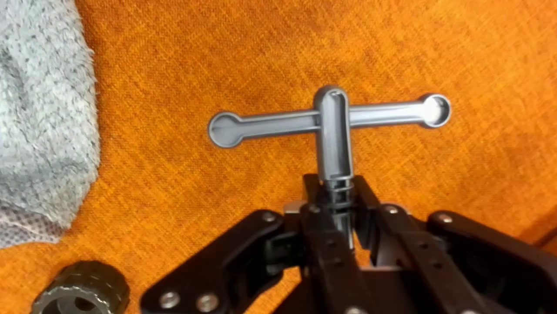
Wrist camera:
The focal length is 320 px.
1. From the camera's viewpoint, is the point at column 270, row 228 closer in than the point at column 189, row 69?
Yes
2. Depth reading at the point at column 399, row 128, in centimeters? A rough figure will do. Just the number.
26
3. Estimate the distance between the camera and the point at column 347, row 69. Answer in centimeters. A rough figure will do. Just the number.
24
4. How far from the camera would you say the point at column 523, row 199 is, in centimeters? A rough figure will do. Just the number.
29
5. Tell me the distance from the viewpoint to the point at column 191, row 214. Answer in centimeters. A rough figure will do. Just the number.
26
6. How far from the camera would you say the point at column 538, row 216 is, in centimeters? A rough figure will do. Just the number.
29
